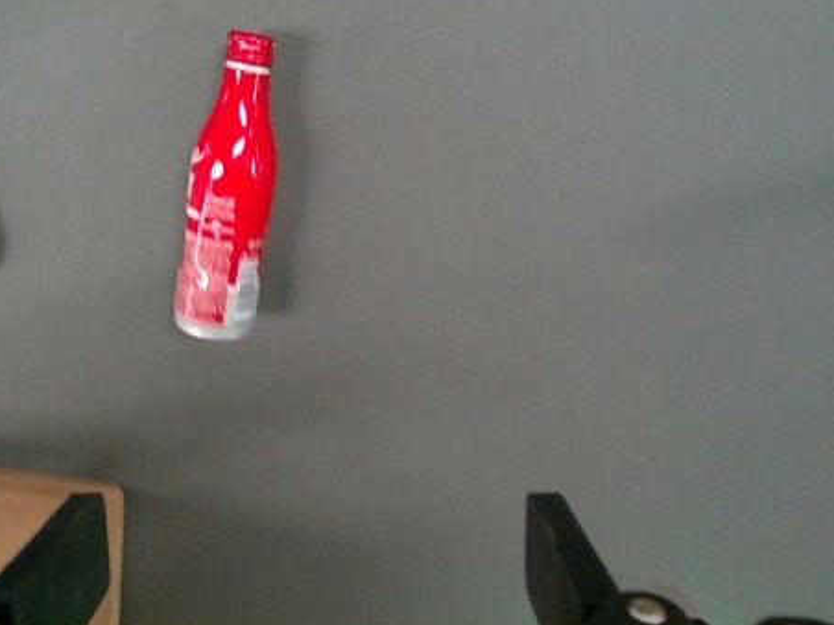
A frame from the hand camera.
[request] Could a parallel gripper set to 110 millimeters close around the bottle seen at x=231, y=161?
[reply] yes
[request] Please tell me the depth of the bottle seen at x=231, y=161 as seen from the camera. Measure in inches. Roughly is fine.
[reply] Somewhere near 16 inches.
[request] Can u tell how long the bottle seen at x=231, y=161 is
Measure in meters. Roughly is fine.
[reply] 0.18 meters end to end.
